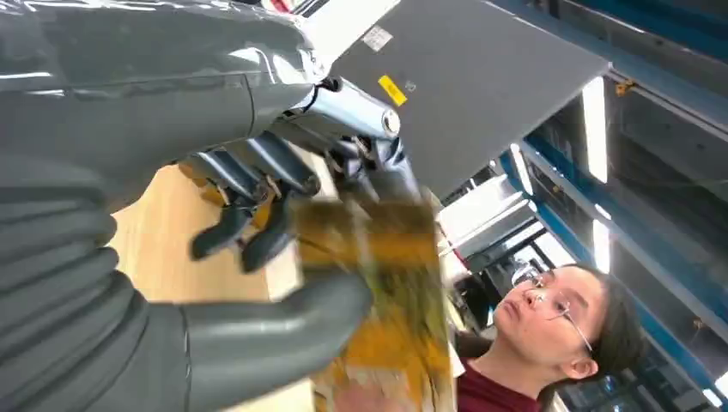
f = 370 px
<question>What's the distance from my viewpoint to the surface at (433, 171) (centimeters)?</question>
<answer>35 cm.</answer>
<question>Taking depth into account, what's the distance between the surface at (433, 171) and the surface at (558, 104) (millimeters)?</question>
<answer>120 mm.</answer>
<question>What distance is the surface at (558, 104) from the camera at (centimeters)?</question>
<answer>31 cm.</answer>
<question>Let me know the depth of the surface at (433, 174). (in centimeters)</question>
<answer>35 cm.</answer>
